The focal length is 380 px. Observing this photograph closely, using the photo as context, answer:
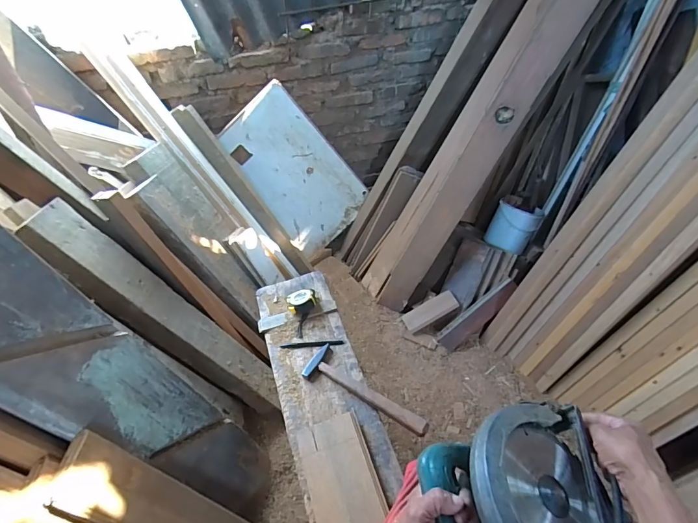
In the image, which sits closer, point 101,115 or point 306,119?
point 101,115

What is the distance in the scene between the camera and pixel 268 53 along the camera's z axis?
1316 millimetres

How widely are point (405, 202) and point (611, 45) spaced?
3.019 feet

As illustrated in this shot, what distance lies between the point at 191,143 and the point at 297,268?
2.012 ft

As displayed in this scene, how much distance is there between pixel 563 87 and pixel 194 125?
1328 mm

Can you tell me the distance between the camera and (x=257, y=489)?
1123 mm

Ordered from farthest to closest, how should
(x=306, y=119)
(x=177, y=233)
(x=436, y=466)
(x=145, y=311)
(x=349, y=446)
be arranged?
(x=306, y=119) → (x=177, y=233) → (x=145, y=311) → (x=349, y=446) → (x=436, y=466)

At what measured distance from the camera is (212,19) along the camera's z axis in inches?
46.04

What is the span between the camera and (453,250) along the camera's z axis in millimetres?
1578

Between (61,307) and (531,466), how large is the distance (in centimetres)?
76.6

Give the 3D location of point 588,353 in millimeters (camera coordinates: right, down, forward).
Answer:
(789, 305, 1265)

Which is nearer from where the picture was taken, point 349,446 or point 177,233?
point 349,446

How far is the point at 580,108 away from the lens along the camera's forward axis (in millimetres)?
1432

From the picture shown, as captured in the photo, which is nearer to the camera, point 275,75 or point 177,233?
point 177,233

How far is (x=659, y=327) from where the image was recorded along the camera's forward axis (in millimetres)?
1090

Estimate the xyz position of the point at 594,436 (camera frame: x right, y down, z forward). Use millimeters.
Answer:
(324, 231, 506)

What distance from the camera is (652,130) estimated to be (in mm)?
985

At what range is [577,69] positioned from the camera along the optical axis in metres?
1.37

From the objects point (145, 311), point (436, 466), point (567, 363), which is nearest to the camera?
point (436, 466)

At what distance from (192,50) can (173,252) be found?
66.6 centimetres

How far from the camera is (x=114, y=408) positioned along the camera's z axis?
28.82 inches

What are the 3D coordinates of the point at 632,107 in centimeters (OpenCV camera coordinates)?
(93.0, -50.6, 125.8)

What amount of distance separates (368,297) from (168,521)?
1051 mm
